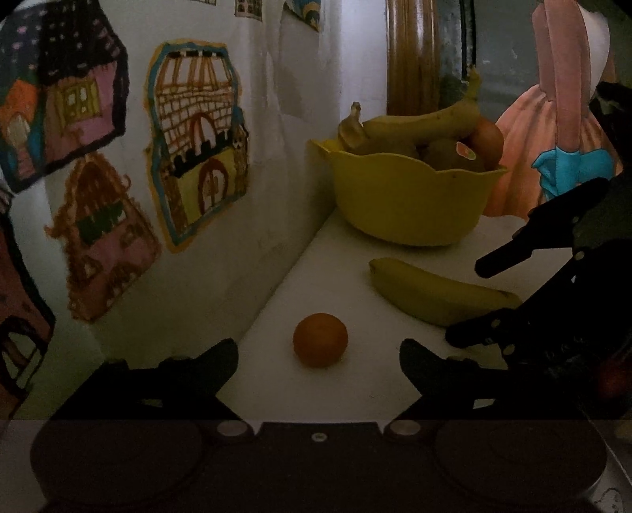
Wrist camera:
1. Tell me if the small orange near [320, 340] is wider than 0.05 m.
No
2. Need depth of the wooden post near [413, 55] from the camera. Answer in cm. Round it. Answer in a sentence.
The wooden post near [413, 55] lies at roughly 31 cm from the camera.
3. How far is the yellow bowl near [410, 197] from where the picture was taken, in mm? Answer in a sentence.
The z-distance from the camera to the yellow bowl near [410, 197] is 233 mm.
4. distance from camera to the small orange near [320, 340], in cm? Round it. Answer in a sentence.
The small orange near [320, 340] sits 16 cm from the camera.
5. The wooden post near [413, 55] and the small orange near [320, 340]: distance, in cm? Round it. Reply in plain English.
Straight-line distance, the wooden post near [413, 55] to the small orange near [320, 340]: 38 cm.
